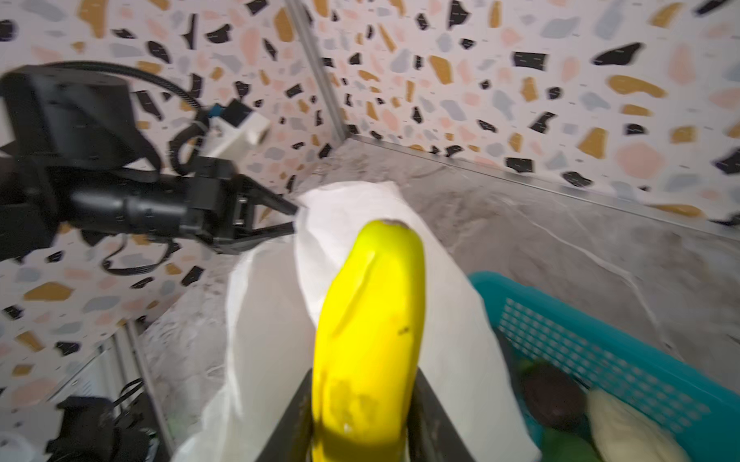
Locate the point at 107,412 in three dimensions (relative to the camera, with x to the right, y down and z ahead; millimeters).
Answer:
(-361, 233, 372)

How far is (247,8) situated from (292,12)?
10.9 centimetres

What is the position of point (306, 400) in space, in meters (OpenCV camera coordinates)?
(-0.018, 0.044, 0.076)

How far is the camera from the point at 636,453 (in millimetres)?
246

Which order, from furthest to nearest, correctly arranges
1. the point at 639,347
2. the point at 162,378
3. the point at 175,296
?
the point at 175,296, the point at 162,378, the point at 639,347

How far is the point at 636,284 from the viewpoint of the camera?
386 mm

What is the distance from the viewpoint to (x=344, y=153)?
0.804m

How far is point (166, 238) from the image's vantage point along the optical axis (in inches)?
9.84

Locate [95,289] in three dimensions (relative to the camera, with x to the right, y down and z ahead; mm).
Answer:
(-581, 116, 566)

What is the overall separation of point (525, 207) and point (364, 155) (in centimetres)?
42.3

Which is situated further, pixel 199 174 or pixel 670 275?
pixel 670 275

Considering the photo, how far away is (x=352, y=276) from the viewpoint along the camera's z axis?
2.73 inches

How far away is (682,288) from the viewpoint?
0.367 m

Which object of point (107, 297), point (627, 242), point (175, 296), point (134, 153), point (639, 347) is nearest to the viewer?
point (134, 153)

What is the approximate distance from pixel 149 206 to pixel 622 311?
0.556m

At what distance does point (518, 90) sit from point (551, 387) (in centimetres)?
43.1

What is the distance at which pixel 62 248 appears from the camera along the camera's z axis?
509 millimetres

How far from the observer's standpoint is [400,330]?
67mm

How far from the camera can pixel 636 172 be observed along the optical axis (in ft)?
1.469

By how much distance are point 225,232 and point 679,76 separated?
0.561 metres

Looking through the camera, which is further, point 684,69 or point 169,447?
point 169,447

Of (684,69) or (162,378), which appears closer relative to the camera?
(684,69)

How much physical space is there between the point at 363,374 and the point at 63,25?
70.7 cm
